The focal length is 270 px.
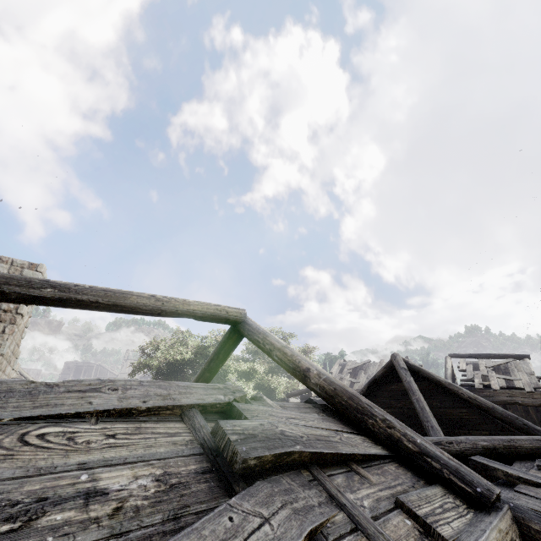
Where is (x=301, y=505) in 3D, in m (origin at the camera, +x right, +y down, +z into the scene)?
(0.22, 1.66, 1.91)

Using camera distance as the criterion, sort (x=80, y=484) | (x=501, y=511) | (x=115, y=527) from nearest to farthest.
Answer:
1. (x=115, y=527)
2. (x=80, y=484)
3. (x=501, y=511)

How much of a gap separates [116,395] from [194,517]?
121 centimetres

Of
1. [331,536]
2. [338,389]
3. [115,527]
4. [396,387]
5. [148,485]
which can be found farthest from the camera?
[396,387]

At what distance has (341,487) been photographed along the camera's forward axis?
7.89ft

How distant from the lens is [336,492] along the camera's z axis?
2266mm

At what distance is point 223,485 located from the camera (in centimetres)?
192

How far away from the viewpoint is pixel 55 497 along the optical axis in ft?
4.70

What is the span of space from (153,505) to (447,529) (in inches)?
95.8

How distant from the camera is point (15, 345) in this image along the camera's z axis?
1222 centimetres

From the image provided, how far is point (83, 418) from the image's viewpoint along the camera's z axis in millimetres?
2043

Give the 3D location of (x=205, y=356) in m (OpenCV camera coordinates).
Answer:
(-5.31, 7.04, 22.20)

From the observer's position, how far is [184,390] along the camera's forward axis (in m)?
2.82

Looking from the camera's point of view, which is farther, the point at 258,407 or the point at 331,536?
the point at 258,407

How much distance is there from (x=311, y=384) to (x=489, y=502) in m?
2.49

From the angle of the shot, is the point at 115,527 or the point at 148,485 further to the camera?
the point at 148,485

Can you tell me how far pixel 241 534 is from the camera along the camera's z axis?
1.45 meters

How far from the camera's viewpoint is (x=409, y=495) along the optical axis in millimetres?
2568

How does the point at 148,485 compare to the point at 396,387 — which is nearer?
the point at 148,485

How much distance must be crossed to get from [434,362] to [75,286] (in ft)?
207

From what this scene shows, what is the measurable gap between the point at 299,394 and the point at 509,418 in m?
14.6

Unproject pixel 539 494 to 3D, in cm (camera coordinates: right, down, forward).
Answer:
(332, 276, 334)

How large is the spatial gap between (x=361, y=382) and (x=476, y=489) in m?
21.9
